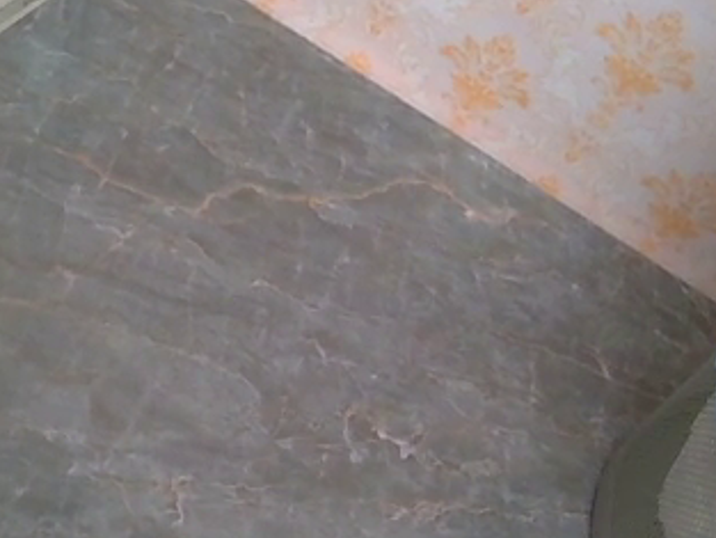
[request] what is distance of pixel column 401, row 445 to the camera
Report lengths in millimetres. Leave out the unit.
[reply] 418
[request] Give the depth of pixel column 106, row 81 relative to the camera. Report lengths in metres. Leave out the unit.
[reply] 0.493
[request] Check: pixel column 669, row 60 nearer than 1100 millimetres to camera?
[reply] yep
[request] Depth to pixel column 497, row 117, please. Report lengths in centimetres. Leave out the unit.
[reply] 56.3
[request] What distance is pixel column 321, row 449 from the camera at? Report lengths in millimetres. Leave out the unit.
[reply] 402
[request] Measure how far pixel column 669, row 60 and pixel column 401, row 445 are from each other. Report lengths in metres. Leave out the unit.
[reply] 0.253
